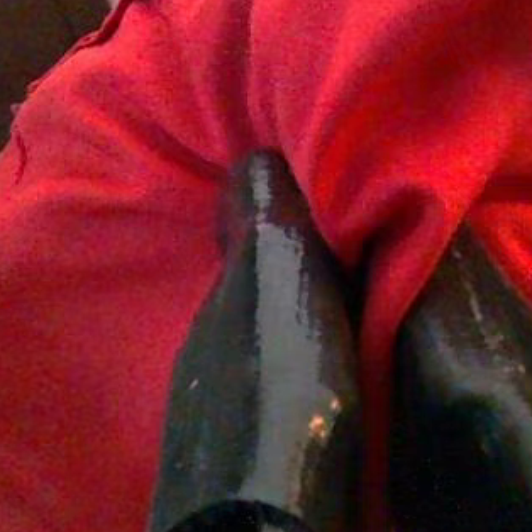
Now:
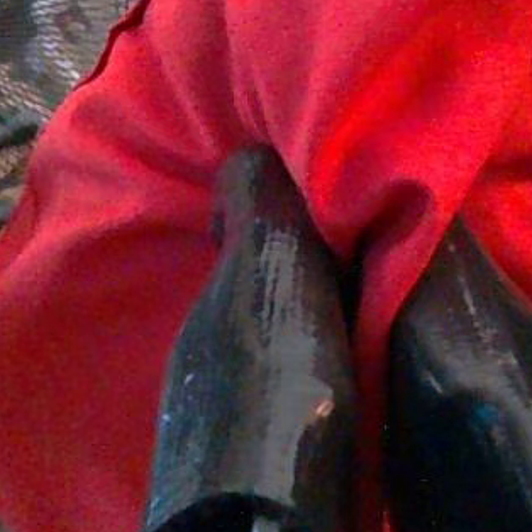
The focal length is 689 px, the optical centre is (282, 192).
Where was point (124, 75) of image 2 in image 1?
moved
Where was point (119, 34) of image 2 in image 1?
on the gripper
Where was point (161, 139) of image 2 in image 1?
moved
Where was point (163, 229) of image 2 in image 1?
moved
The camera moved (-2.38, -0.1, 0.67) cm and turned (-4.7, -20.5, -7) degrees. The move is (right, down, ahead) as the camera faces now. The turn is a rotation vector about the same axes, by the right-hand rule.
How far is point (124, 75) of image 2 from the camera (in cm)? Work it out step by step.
Match in image 1: it moved, so can't triangulate
Depth by eye ≈ 11.6 cm
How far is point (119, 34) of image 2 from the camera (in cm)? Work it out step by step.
Match in image 1: it moves with the camera, so can't triangulate
Depth by eye ≈ 11.9 cm
